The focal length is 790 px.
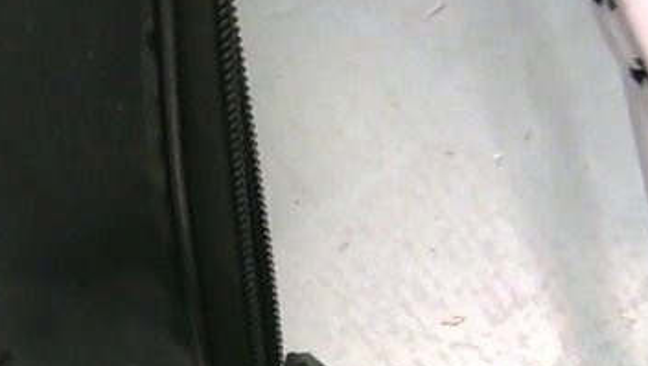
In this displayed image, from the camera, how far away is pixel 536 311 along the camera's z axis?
182 mm

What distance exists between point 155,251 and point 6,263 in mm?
30

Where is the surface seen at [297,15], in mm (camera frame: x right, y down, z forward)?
(-6, -31, 156)

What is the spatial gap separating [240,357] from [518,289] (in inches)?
2.44

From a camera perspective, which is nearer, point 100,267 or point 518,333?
point 100,267

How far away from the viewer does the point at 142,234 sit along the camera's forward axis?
151mm

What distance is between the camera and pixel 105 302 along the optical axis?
0.15m

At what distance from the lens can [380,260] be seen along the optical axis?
0.560 feet

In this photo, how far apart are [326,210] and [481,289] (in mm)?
39

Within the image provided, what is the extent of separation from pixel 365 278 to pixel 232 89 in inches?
1.99

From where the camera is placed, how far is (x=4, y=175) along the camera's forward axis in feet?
0.47

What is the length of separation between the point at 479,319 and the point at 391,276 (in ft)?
0.07

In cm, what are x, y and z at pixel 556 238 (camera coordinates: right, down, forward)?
(4.7, 1.2, 17.9)

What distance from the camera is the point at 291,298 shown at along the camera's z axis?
0.17 meters

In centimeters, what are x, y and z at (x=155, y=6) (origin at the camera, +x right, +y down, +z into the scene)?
(-3.0, -3.2, 14.3)

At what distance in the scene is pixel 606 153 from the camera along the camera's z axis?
0.581 feet

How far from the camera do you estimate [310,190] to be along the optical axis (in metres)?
0.16

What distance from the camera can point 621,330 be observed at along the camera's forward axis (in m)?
0.19

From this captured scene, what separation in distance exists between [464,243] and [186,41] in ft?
0.24
